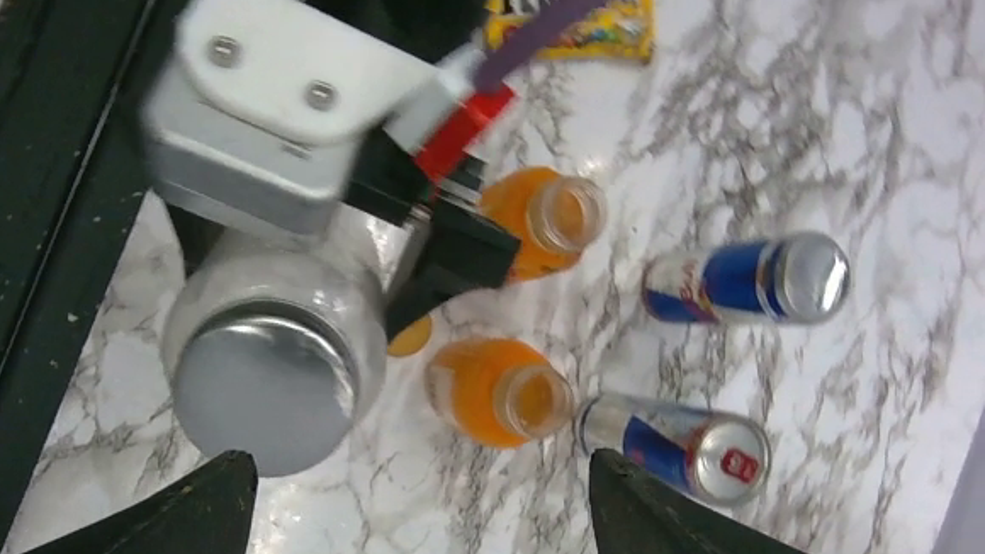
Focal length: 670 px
the blue-and-silver drink can at <790, 281> breadth (cm): 4.7
front-most of the blue-and-silver drink can at <790, 281>, the silver lid at <265, 384>: silver lid
the orange bottle at <493, 388> distance from viewpoint (cm): 35.6
